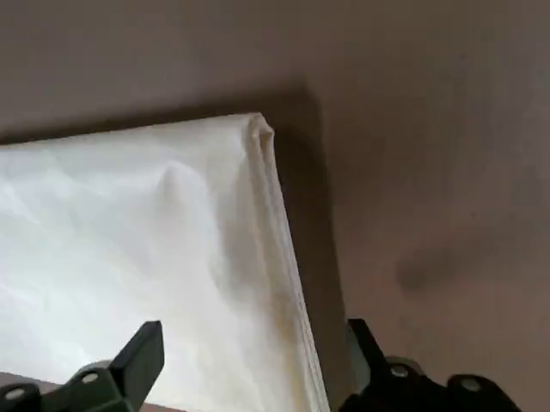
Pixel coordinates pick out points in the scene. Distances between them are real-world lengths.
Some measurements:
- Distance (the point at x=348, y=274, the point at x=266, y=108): 8.9 centimeters.
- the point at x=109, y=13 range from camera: 13.3 centimeters.
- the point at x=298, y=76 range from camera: 12.5 centimeters.
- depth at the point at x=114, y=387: 10.1 centimeters.
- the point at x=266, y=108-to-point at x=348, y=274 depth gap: 3.2 centimeters.
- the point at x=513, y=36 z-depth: 10.1 centimeters.
